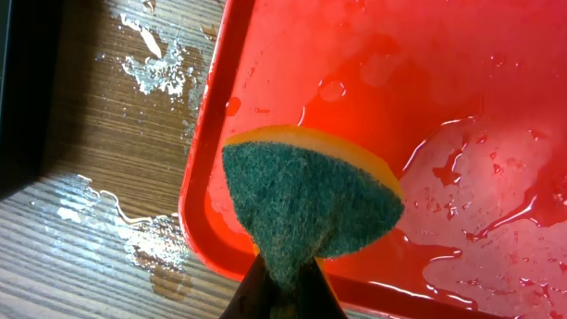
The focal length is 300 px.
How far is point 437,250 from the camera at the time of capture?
0.697 ft

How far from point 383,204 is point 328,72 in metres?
0.125

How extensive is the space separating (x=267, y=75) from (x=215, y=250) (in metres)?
0.122

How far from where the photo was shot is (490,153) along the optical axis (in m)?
0.200

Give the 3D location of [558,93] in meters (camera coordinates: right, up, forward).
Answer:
(0.180, 0.043, 0.193)

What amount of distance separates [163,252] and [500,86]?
0.841 feet

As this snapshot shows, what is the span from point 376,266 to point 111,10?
9.69 inches

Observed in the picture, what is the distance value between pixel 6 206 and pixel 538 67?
0.370 m

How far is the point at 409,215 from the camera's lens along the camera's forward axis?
20.8cm

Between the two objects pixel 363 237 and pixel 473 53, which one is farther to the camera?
pixel 473 53

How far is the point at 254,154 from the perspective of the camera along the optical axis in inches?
3.36

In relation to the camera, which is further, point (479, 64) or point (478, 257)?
point (478, 257)

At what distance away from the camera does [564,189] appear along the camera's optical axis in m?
0.205

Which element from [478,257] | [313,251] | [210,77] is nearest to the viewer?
[313,251]

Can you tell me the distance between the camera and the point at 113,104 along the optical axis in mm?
197

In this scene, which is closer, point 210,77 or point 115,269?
point 210,77

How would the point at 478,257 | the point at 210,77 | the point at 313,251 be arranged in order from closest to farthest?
the point at 313,251 < the point at 210,77 < the point at 478,257

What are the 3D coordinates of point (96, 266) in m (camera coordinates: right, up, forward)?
(-0.136, -0.078, 0.217)

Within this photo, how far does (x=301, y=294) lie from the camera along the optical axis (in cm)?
6.8

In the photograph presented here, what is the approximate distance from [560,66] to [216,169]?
234 millimetres

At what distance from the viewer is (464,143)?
7.85 inches

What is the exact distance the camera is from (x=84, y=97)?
196 mm

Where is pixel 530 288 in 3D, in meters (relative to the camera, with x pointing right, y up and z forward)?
(0.183, -0.096, 0.218)
